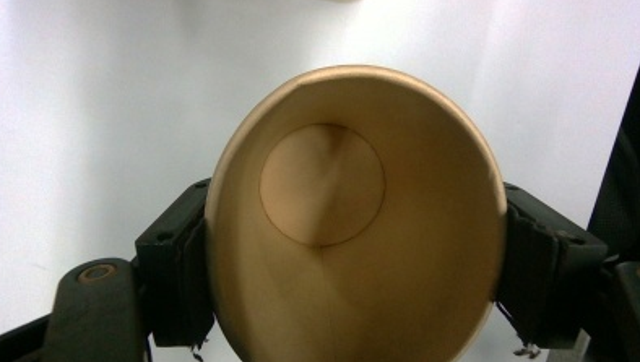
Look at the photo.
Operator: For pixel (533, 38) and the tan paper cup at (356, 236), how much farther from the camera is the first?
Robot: From the viewpoint, pixel (533, 38) is farther than the tan paper cup at (356, 236) by approximately 0.088 metres.
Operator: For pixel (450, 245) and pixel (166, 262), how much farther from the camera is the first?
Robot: From the viewpoint, pixel (450, 245) is farther than pixel (166, 262) by approximately 0.022 metres.
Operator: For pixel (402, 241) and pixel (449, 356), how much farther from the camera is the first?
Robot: From the viewpoint, pixel (402, 241) is farther than pixel (449, 356) by approximately 0.035 metres.
